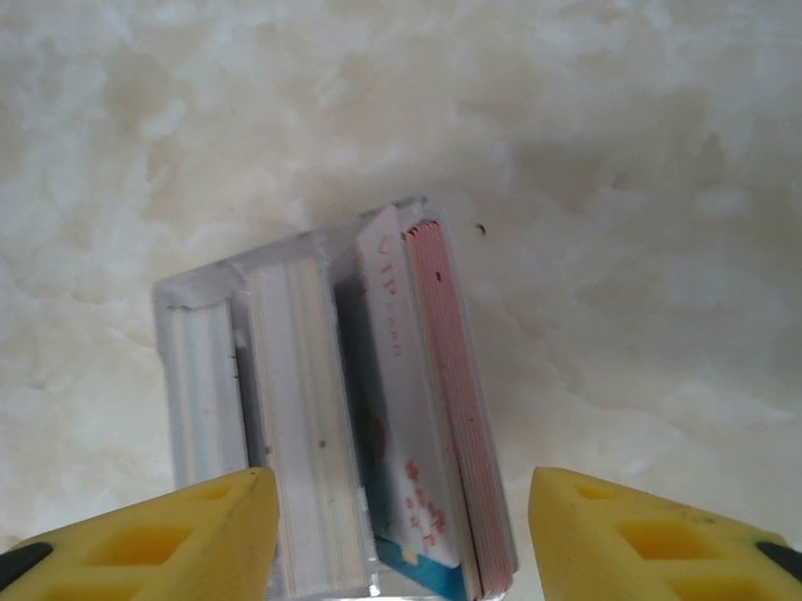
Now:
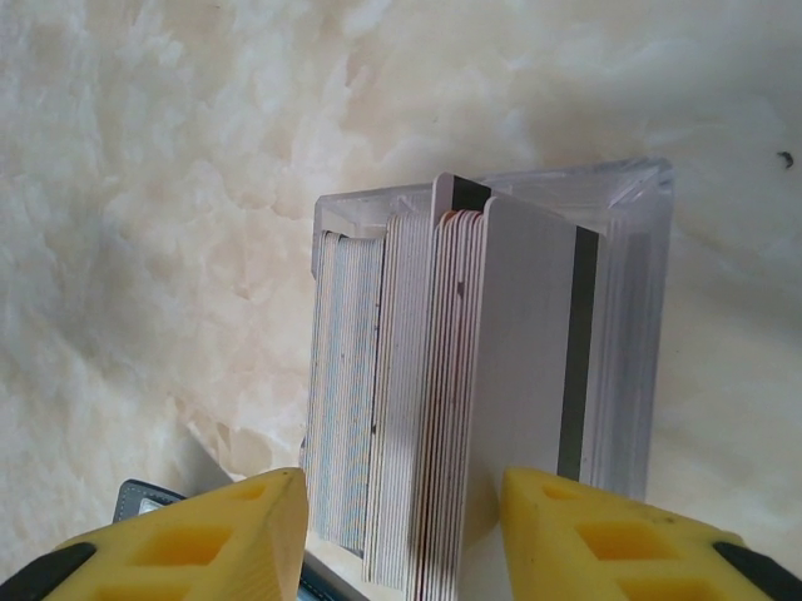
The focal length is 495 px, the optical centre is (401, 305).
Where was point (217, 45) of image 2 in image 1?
[1, 142]
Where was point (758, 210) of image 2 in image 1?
[471, 263]
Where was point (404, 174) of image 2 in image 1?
[207, 255]
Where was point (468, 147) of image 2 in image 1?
[262, 229]
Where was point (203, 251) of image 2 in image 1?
out of view
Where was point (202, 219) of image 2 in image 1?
out of view
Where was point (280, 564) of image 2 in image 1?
on the gripper
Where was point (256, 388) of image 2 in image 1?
[58, 484]
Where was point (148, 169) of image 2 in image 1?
out of view
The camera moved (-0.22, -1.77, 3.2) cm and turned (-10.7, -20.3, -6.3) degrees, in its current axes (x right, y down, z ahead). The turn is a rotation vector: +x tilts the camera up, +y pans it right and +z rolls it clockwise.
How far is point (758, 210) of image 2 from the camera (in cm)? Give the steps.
Same point in image 1: (471, 263)
Lens distortion: small
Without the rotation = (471, 263) rotated by (10.7, 20.3, 6.3) degrees = (686, 175)
Parallax in x = 686 - 758 = -72 px
Pixels from centre = 686 - 401 = 285 px
Depth = (focal length · move right - pixels from centre · move ahead) / parallax = (495 · (-0.22) - 285 · 3.2) / (-72) = (-108.9 - 912) / (-72) = -1020.9 / (-72) = 14.2 cm
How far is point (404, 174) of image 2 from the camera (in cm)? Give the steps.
Same point in image 1: (207, 255)
Lens distortion: small
Without the rotation = (207, 255) rotated by (10.7, 20.3, 6.3) degrees = (399, 154)
Parallax in y = 154 - 174 = -20 px
Pixels from centre = 154 - 305 = -151 px
Depth = (focal length · move down - pixels from centre · move ahead) / parallax = (495 · (-1.77) - (-151) · 3.2) / (-20) = (-876.15 - (-483.2)) / (-20) = -392.95 / (-20) = 19.6 cm
